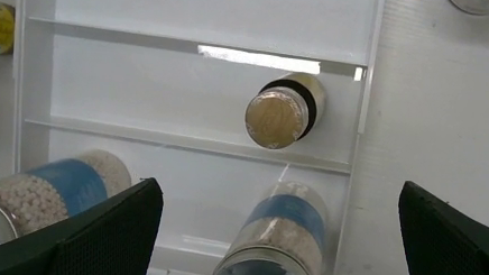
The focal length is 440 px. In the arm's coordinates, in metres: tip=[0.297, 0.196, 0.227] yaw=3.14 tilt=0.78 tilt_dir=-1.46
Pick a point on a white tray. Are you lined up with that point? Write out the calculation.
White tray: at (158, 18)
Where the gripper would land if it went straight down: (319, 133)
Gap right in the image ~ -0.131 m
Gap up in the image ~ 0.092 m
Image right, in the arm's axes = (cos(yaw), sin(yaw)) = (cos(3.14), sin(3.14)) = (-1.000, 0.002)
Image up, in the arm's axes = (-sin(yaw), cos(yaw)) = (-0.002, -1.000)
Move = gap right * image right + gap up * image up = -0.131 * (-1.000, 0.002) + 0.092 * (-0.002, -1.000) = (0.131, -0.092) m
Target = tip + move = (0.297, 0.196) + (0.131, -0.092) = (0.428, 0.104) m
Length of the move = sqrt(0.131**2 + (-0.092)**2) = 0.160 m
Lined up (within 0.02 m)? 0.160 >= 0.02, so no
